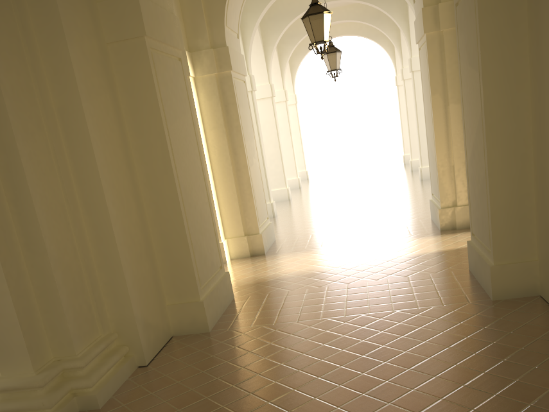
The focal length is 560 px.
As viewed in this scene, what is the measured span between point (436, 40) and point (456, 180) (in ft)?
8.24

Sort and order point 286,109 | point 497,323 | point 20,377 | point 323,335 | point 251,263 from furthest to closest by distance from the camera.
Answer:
point 286,109, point 251,263, point 323,335, point 497,323, point 20,377

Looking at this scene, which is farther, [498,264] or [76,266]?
[498,264]

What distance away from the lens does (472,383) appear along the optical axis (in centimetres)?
457

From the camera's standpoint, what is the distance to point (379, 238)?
11.2m

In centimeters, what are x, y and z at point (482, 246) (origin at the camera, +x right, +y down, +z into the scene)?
(264, 51, 709)

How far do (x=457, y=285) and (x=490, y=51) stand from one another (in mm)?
2880

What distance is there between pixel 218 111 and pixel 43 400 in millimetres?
7199

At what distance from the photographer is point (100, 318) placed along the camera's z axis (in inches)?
238

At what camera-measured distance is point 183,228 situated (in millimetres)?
6996

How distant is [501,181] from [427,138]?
5.64m

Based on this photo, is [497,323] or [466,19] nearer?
[497,323]

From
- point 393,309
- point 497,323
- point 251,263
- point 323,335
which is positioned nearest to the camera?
point 497,323

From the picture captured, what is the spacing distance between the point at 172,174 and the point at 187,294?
1517 mm

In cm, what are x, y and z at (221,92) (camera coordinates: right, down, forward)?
(-101, -214, 1123)

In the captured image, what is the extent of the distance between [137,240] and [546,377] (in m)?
4.53

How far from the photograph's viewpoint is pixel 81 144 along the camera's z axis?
5.98 m

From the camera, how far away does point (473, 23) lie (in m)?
6.47

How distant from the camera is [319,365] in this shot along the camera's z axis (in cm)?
547

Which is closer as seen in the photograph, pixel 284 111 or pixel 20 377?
pixel 20 377

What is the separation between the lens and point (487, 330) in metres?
5.67

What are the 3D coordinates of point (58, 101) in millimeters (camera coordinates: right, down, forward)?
(-2174, -1031, 5946)

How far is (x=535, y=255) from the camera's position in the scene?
643 cm
